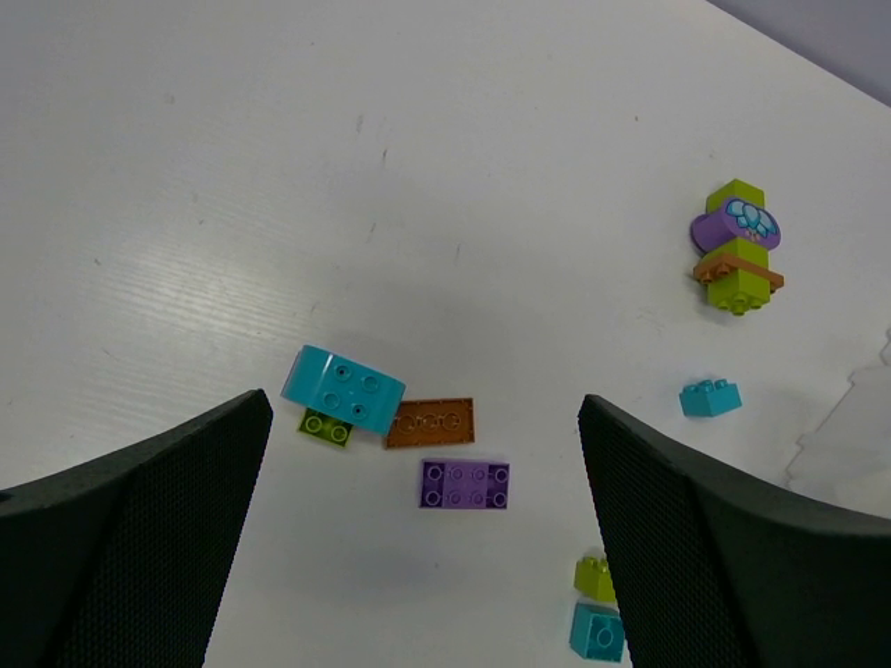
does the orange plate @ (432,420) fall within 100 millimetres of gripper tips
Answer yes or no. No.
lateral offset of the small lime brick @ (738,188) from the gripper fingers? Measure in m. 0.243 metres to the right, approximately.
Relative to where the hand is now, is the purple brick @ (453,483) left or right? right
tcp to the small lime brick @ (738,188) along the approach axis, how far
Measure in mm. The small lime brick @ (738,188): 298 millimetres.
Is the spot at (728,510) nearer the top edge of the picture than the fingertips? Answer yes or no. No.
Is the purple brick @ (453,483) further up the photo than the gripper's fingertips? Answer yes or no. No.
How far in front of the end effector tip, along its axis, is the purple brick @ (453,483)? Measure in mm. About 76 millimetres, forward only.
